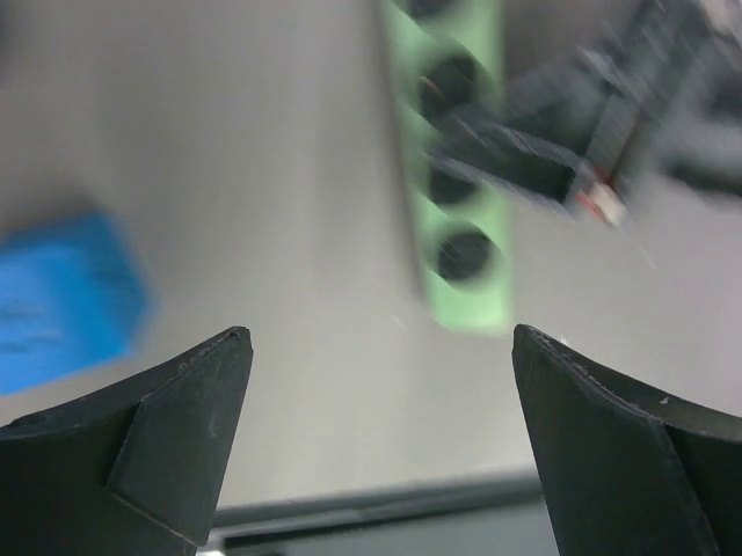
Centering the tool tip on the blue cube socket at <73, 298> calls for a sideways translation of 12.9 centimetres left.
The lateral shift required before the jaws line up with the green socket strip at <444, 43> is 3.3 centimetres right.
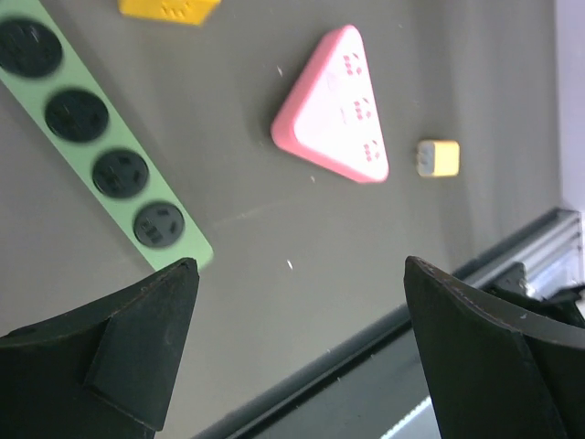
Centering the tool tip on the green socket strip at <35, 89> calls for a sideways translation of 16.3 centimetres left.
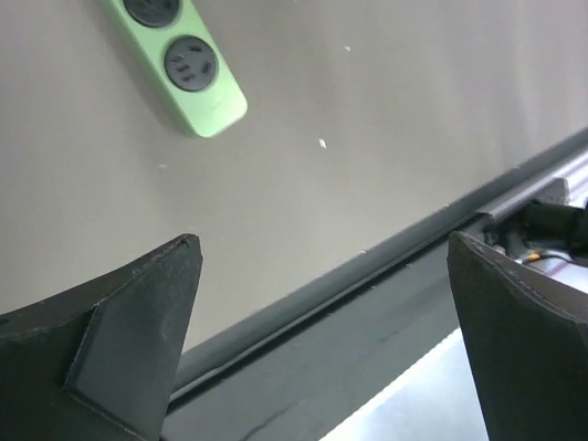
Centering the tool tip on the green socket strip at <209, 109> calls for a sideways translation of 7.7 centimetres left.
